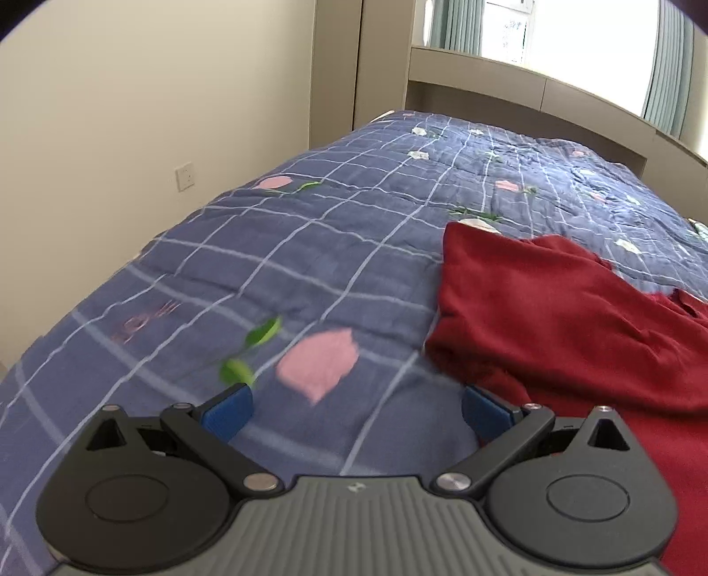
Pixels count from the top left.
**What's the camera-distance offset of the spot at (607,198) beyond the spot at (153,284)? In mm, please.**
319 mm

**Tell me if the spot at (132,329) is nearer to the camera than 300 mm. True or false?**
true

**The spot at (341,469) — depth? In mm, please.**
128 mm

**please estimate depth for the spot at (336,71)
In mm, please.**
1429 mm

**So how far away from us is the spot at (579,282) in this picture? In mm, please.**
205 mm

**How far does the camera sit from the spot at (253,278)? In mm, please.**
224 mm

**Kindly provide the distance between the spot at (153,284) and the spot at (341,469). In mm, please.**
195 mm

